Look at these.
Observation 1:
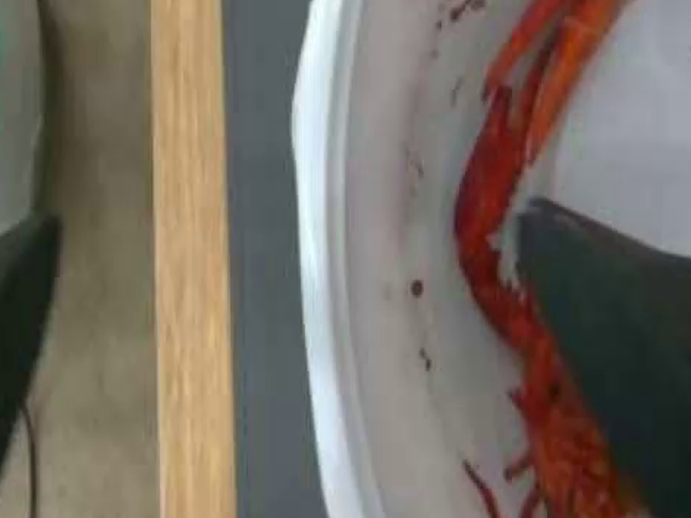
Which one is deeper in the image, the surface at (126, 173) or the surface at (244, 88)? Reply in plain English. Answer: In terms of distance to the camera, between the surface at (244, 88) and the surface at (126, 173) the larger belongs to the surface at (126, 173).
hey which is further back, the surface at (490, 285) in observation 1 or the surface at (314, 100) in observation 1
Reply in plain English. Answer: From the camera's viewpoint, the farther of the surface at (490, 285) in observation 1 and the surface at (314, 100) in observation 1 is the surface at (490, 285) in observation 1.
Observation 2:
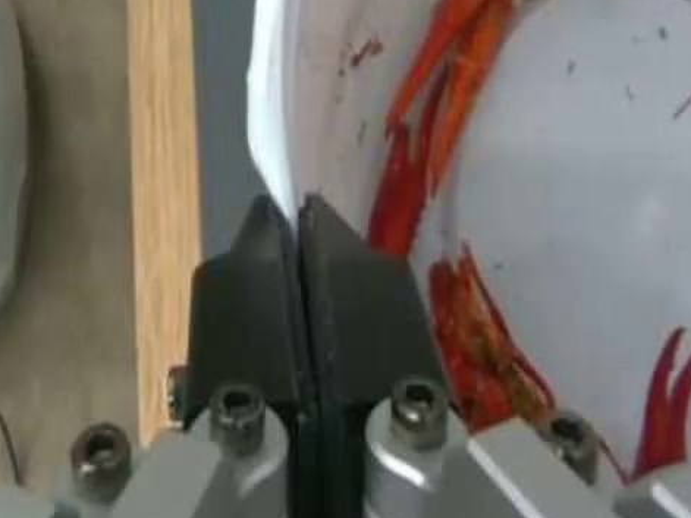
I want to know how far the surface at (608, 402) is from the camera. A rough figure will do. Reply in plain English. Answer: The range from the camera to the surface at (608, 402) is 210 mm.
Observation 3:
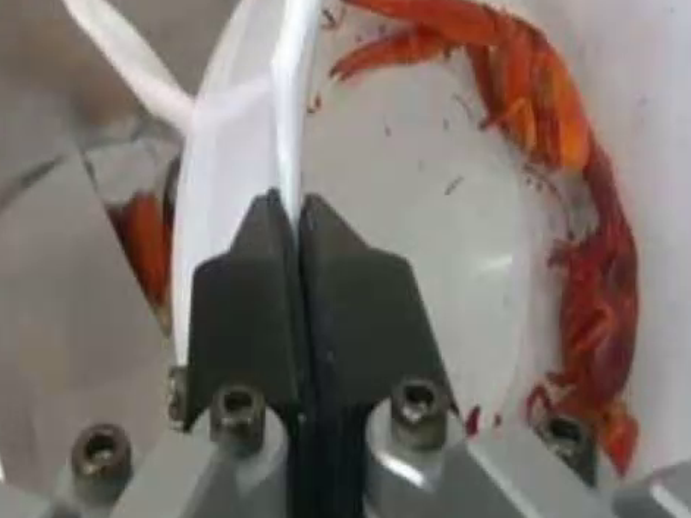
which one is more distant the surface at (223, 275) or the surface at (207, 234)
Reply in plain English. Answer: Of the surface at (223, 275) and the surface at (207, 234), the camera is farther from the surface at (207, 234).
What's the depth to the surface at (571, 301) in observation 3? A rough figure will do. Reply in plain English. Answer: The range from the camera to the surface at (571, 301) in observation 3 is 258 mm.
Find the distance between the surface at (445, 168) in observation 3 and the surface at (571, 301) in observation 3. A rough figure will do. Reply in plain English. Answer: The Euclidean distance from the surface at (445, 168) in observation 3 to the surface at (571, 301) in observation 3 measures 58 mm.
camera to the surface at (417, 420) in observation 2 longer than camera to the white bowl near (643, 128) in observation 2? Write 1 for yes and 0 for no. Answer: 0
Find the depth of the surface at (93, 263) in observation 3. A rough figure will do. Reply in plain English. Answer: The depth of the surface at (93, 263) in observation 3 is 422 mm.
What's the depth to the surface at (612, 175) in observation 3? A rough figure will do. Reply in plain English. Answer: The distance between the lens and the surface at (612, 175) in observation 3 is 263 mm.
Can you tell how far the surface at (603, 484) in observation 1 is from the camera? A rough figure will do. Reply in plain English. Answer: The scene depth at the surface at (603, 484) in observation 1 is 180 mm.
